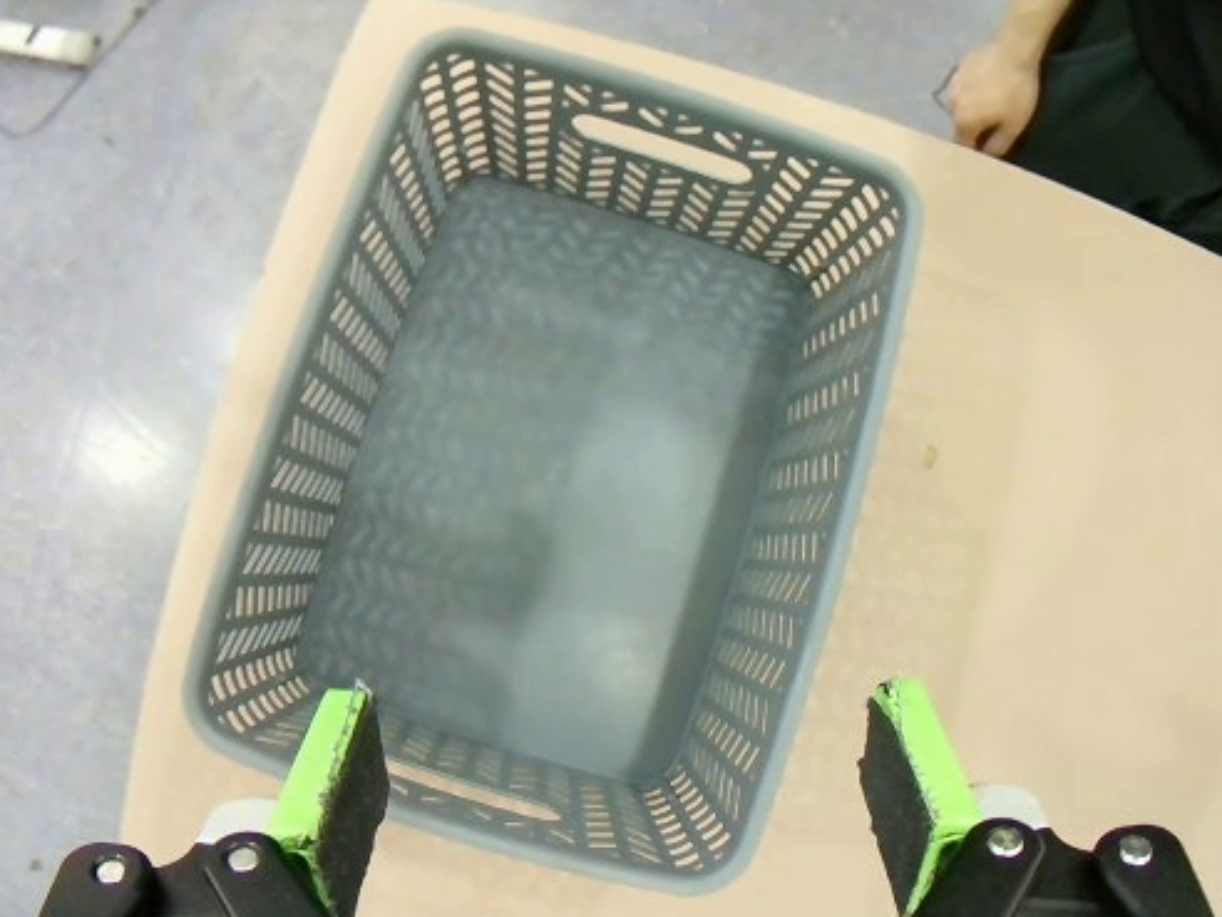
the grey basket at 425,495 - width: 22.6 cm
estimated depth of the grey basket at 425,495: 44.5 cm
